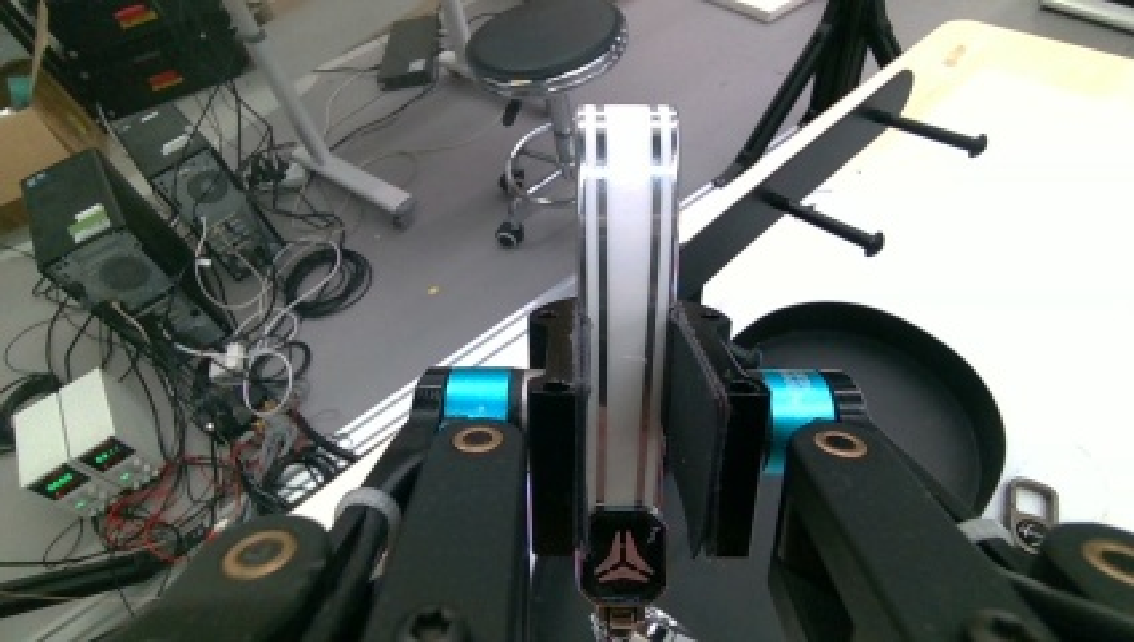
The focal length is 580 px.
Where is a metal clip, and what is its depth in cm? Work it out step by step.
Location: (1028, 528)
Opposite edges: (1009, 514), (1057, 514)
Span in the image = 1057 - 1009 = 48 px
Physical span: about 2.5 cm
Depth = focal length * physical span / span in the image = 580 * 2.5 / 48 = 30.2 cm
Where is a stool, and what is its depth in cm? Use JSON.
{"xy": [549, 46], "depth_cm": 110.4}
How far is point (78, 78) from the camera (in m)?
2.102
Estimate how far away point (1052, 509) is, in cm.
29.6
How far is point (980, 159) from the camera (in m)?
0.473
